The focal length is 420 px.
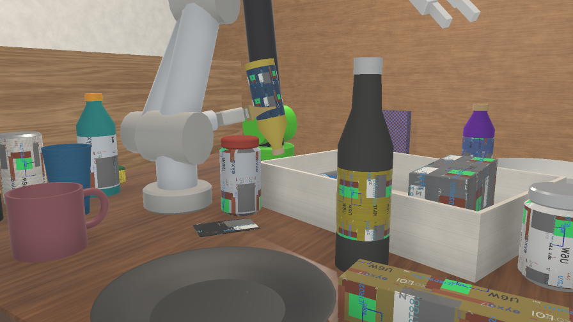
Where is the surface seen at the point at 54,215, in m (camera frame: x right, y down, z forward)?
(-0.269, 0.064, 0.491)

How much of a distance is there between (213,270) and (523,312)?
0.944ft

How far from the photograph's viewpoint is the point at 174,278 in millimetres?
431

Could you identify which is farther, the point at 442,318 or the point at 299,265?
the point at 299,265

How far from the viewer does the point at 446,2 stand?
263.3 centimetres

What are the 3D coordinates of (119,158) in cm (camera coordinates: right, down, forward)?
(-38.5, -0.7, 97.9)

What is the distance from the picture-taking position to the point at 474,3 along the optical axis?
8.324 feet

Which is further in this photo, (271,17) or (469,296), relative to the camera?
(271,17)

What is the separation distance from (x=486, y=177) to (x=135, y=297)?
45.4cm

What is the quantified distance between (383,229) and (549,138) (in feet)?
7.914

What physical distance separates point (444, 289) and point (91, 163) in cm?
64.0

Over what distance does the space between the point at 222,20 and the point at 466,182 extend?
18.72 inches

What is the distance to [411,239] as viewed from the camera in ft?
1.620

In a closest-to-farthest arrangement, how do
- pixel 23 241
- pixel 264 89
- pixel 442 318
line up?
pixel 442 318, pixel 23 241, pixel 264 89

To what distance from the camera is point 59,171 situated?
63.1 centimetres

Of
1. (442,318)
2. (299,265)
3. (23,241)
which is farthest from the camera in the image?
(23,241)

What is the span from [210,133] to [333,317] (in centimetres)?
41.8

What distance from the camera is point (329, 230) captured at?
23.46 inches

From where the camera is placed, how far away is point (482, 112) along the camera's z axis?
84.1cm

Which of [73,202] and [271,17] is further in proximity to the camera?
[271,17]

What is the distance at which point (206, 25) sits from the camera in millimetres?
709

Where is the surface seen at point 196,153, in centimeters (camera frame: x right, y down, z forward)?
(-14.4, -1.3, 67.9)

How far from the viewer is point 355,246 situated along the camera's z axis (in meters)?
0.453
